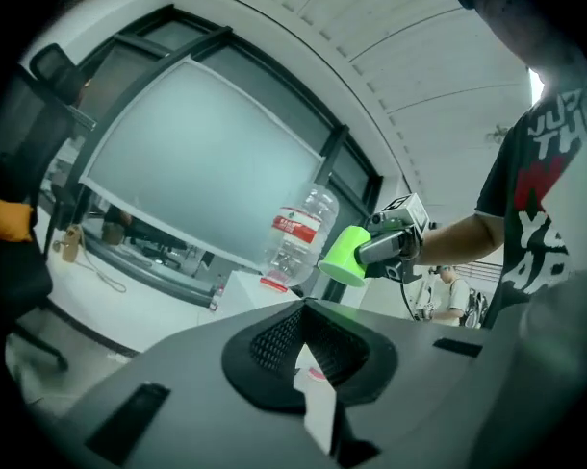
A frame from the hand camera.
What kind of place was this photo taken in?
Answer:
It was taken indoors, in a room that looks like an office or workspace.
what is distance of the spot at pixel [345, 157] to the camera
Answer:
5.3 ft.
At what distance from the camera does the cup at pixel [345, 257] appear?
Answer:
0.6 ft.
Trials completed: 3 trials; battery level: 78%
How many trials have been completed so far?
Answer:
So far, 3 trials have been completed.
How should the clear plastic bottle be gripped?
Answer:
Gently, so it doesn't get crushed.
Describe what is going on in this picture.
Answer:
A person in a dark printed T-shirt holds a gripper device with a bright green cup, near a large clear plastic bottle in an indoor room.
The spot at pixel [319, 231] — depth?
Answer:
1.8 ft.
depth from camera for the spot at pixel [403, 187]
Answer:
5.6 ft.
